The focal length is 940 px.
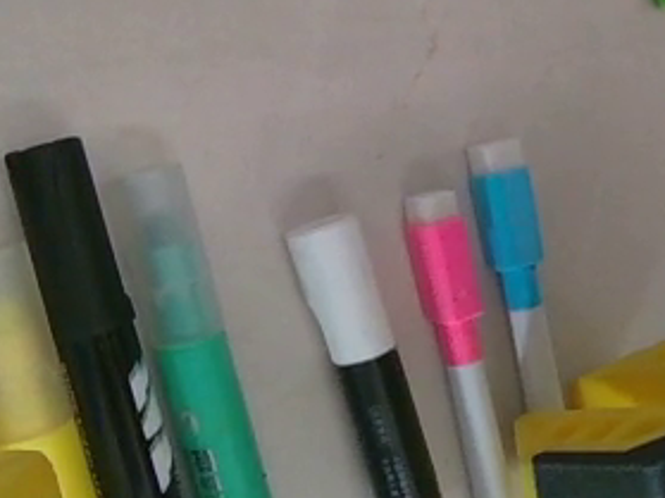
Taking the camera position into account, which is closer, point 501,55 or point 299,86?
point 299,86

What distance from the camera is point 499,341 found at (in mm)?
238

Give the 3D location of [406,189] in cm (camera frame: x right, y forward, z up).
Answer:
(1.8, 22.7, 1.5)

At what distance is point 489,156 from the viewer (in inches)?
9.23

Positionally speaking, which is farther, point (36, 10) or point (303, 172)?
point (303, 172)

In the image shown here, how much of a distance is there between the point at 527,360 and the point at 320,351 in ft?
0.182

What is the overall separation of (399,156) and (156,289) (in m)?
0.069

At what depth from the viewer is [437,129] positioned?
23.1 centimetres

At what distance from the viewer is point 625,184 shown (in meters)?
0.256

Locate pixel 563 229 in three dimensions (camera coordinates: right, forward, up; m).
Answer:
(0.062, 0.248, 0.005)

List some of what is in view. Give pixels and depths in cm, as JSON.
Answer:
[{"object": "green marker", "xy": [213, 463], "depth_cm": 19.6}, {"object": "black marker", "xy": [94, 320], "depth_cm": 18.4}]

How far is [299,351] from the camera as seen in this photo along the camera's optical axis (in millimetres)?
216

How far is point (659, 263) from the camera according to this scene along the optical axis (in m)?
0.262

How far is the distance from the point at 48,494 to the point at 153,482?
95mm

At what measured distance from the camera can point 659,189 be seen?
0.858 ft

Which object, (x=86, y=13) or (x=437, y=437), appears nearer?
(x=86, y=13)

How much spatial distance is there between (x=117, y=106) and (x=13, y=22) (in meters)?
0.026

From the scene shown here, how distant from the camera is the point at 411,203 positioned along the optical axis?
0.731 feet
